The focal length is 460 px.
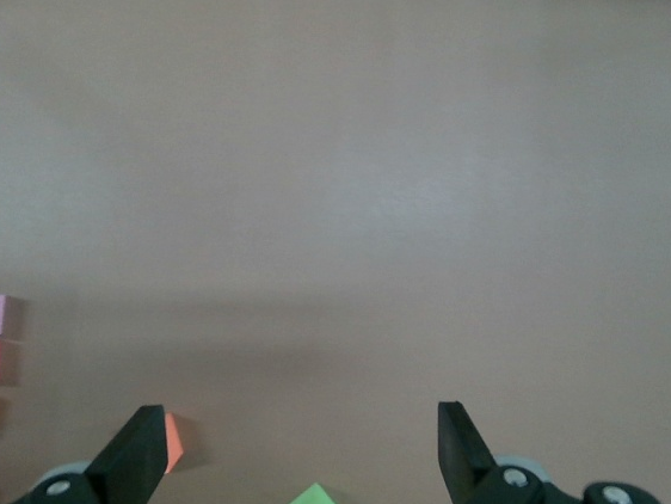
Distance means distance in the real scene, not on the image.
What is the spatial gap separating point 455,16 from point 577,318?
46.1cm

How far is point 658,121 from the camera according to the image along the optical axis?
0.64m

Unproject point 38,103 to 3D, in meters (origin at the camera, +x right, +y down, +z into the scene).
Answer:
(-0.434, -0.217, 0.662)

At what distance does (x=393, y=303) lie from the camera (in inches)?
25.94

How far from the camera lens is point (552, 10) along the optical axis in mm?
639

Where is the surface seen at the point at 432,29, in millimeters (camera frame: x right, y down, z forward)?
(138, -315, 644)

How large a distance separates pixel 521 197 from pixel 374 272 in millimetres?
232

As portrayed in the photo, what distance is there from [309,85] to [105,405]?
1.806 feet

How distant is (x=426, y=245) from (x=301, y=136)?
0.23 metres

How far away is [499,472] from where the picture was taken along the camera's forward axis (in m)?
0.11

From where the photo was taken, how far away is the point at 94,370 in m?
0.67

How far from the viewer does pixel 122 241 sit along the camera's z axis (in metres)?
0.67

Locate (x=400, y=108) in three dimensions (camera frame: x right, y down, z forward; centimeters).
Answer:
(9.2, -20.4, 64.9)

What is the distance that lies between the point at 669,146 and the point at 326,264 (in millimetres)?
509

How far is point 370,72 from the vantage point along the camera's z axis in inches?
25.53

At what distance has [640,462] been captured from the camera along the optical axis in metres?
0.66

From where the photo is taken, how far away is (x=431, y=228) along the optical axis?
25.73 inches

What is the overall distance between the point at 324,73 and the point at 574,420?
609 millimetres
